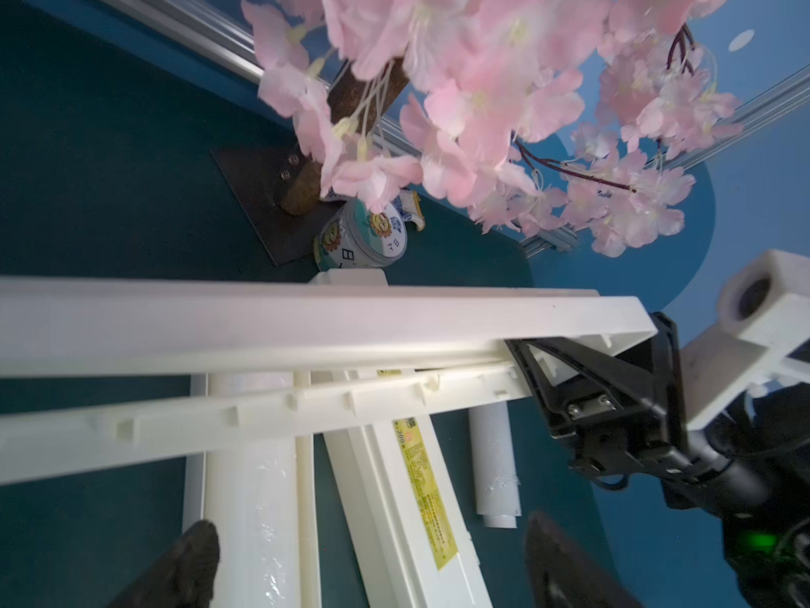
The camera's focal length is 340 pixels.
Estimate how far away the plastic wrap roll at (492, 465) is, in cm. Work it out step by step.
True size ≈ 5.1 cm
Opposite edges: (473, 467), (514, 464)
Size in the image = sqrt((514 - 473)^2 + (467 - 464)^2) = 41 px
Depth = focal length * true size / size in the image = 340 * 5.1 / 41 = 42.3 cm
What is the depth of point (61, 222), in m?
0.27
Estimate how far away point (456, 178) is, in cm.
14.4
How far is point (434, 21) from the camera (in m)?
0.10
